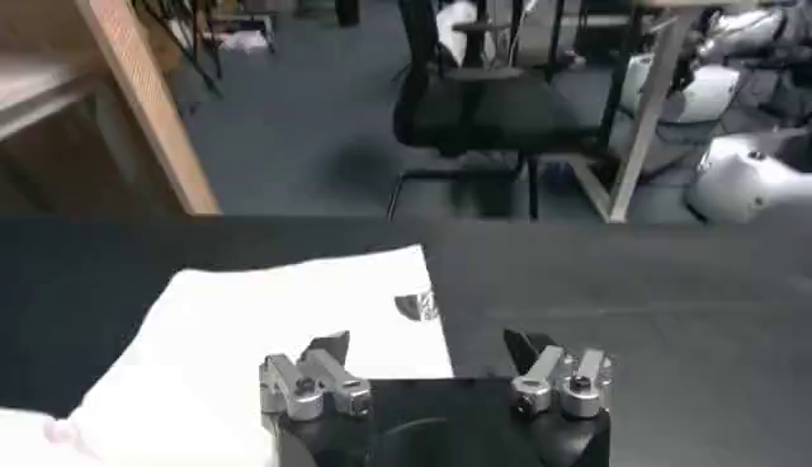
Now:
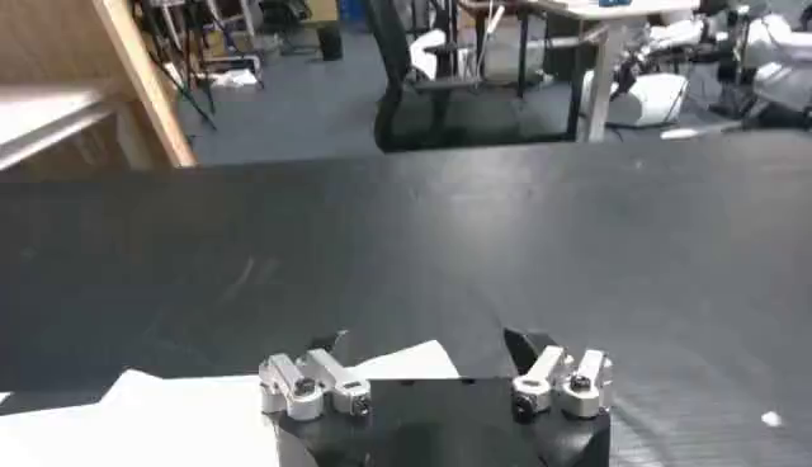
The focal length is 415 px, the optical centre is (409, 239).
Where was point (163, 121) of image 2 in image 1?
[147, 109]
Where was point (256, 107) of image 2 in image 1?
[267, 75]
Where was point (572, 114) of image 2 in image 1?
[610, 106]
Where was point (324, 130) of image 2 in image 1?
[336, 105]
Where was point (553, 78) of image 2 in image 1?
[586, 60]
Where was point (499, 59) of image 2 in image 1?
[531, 36]
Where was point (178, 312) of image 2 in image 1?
out of view
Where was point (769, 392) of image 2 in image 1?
out of view
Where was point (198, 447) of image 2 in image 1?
out of view
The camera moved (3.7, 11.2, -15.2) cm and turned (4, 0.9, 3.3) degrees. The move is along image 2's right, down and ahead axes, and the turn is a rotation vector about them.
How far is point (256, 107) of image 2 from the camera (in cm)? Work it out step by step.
In image 1: (267, 75)
Lens distortion: small
Without the rotation = (267, 75) rotated by (-4, -0.9, -3.3) degrees = (255, 115)
Shift in y = 115 - 107 = 8 px, too small to triangulate
Estimated depth ≈ 364.0 cm
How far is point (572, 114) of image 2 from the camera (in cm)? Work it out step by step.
In image 1: (610, 106)
Lens distortion: small
Without the rotation = (610, 106) rotated by (-4, -0.9, -3.3) degrees = (591, 127)
Shift in x = 591 - 572 = 19 px
Pixels from centre = 591 - 409 = 182 px
Depth = (focal length · move right - pixels from centre · move ahead) / shift = (415 · 3.7 - 182 · (-15.2)) / 19 = (1535.5 - (-2766.4)) / 19 = 4301.9 / 19 = 226.4 cm
